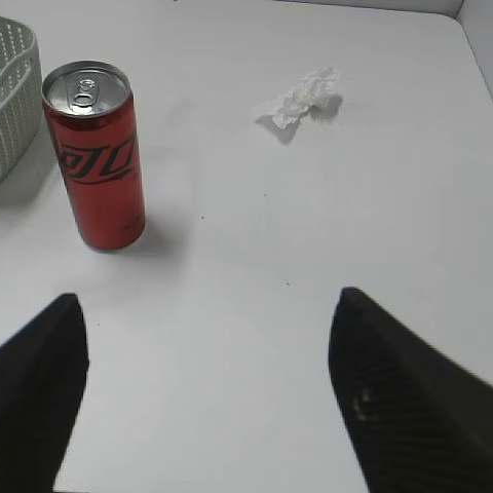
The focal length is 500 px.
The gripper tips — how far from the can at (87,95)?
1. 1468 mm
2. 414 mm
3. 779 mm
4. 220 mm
4
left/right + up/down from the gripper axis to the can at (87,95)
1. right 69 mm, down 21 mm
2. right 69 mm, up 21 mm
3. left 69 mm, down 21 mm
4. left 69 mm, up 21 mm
4
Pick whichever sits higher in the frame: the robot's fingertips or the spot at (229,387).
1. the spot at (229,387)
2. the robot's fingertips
2
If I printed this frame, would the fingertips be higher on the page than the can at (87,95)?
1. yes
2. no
2
